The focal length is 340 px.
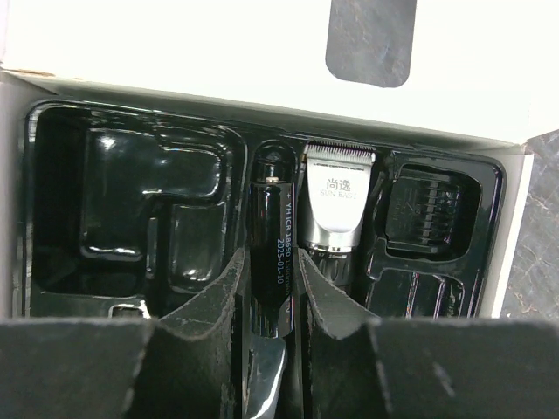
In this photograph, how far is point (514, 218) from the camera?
7.42 inches

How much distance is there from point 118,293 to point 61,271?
36mm

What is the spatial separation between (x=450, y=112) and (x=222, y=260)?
155 millimetres

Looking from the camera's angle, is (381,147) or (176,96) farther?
(381,147)

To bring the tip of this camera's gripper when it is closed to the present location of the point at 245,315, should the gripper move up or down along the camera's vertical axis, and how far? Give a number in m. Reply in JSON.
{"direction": "down", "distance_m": 0.018}

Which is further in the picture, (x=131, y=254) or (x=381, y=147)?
(x=131, y=254)

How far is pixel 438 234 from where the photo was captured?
20.2 centimetres

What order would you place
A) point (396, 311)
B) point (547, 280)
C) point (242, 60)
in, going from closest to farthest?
1. point (242, 60)
2. point (396, 311)
3. point (547, 280)

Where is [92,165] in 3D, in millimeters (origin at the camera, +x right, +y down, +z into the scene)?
(-113, -27, 206)

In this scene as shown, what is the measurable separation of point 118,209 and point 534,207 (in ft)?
0.985

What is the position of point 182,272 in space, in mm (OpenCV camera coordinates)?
(-60, 39, 216)

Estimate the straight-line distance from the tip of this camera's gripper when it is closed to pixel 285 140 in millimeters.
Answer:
65

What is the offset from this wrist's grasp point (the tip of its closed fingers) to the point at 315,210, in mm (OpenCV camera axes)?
(23, -20, 42)

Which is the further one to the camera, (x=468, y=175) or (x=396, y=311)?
(x=396, y=311)

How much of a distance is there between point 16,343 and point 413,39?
19.6cm

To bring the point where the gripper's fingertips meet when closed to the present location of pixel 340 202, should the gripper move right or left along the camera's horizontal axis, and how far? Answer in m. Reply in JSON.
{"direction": "right", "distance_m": 0.037}

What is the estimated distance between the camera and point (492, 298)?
0.649 feet

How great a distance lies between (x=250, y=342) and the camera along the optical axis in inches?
7.57

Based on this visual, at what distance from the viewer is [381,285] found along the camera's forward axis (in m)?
0.204

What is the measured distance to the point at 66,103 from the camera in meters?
0.158

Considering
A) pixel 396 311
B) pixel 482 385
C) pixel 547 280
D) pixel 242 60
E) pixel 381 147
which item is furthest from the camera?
pixel 547 280

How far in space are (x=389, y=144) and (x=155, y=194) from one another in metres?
0.143

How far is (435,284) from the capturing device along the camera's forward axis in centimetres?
21.2

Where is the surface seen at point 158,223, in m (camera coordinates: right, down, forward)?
(-0.075, 0.009, 0.214)

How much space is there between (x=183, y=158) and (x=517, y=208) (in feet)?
0.640

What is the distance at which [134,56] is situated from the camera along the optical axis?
0.154 metres

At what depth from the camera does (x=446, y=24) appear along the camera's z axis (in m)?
0.174
